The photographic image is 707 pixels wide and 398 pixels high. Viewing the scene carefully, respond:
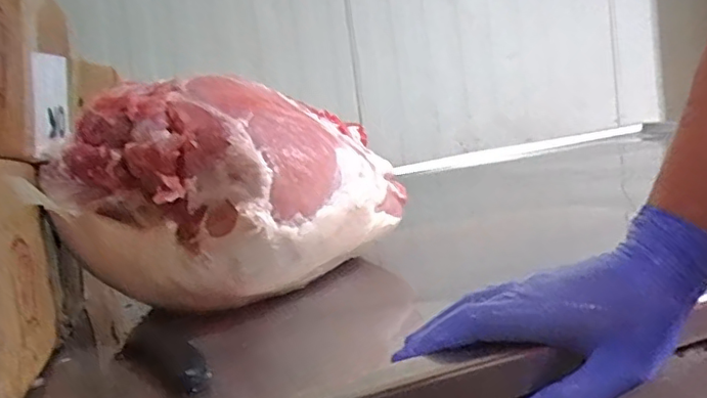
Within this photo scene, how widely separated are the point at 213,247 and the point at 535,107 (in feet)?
4.85

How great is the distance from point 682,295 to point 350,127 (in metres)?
0.47

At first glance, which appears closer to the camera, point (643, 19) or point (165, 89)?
point (165, 89)

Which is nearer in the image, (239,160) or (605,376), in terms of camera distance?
(605,376)

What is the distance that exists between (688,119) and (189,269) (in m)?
0.40

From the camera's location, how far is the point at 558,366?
376 mm

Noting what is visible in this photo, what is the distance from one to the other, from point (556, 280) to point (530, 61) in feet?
5.07

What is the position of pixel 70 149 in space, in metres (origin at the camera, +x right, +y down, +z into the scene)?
(-0.258, -0.045, 0.563)

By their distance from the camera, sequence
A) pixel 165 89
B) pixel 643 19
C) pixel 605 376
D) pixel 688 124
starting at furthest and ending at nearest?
pixel 643 19
pixel 165 89
pixel 688 124
pixel 605 376

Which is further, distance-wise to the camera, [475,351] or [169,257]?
[169,257]

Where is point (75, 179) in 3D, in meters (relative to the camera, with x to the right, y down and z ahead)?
(-0.249, -0.017, 0.553)

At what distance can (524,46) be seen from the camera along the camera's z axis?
180.4 centimetres

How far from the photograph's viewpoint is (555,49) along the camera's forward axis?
1.84 m

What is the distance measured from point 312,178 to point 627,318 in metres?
0.28

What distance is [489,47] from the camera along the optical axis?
1.75m

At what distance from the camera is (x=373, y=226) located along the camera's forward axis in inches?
25.24

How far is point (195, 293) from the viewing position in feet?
1.87

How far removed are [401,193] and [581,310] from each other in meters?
0.35

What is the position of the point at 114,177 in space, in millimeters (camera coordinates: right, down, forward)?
(-211, -19, 545)

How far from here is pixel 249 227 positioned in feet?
1.64

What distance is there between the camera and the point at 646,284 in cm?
37.0

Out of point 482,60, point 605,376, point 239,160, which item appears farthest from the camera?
point 482,60

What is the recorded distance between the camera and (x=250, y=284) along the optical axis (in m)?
0.56
